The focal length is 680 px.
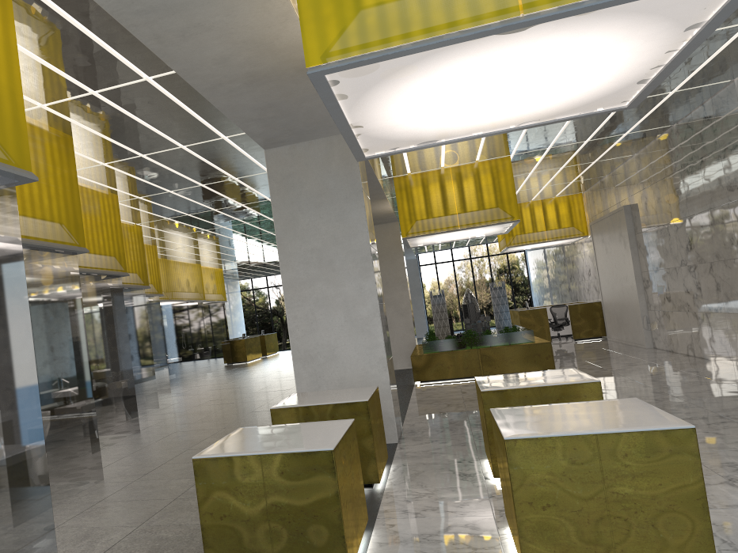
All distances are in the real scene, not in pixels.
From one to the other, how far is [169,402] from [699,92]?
16.7m

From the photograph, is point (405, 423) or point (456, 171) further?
point (456, 171)

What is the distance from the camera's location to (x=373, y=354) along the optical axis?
1181cm

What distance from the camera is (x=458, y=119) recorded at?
7598 millimetres

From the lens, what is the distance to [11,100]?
5.62 meters

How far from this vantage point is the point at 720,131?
16561mm

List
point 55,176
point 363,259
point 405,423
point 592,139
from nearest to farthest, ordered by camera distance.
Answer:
point 55,176 → point 363,259 → point 405,423 → point 592,139

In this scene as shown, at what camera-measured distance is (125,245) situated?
19467mm

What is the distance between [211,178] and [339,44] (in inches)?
443

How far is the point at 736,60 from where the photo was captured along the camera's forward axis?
14.1 metres

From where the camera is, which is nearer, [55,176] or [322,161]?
[55,176]

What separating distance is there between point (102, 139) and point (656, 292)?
56.8ft

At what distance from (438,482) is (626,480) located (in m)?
3.71

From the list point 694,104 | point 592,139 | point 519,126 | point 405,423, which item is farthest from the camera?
point 592,139

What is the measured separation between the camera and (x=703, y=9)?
5.69 m

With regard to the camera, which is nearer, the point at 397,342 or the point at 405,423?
the point at 405,423

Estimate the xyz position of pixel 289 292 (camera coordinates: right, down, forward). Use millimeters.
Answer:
(-1396, 277, 11978)

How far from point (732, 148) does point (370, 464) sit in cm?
1153

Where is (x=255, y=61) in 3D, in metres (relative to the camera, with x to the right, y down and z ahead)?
(-1.32, -2.55, 7.98)

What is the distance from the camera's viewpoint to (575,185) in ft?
90.2

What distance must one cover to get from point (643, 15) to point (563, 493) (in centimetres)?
358

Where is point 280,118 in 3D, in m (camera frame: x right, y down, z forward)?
(-1.34, -2.43, 10.41)

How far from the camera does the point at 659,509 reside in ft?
18.1
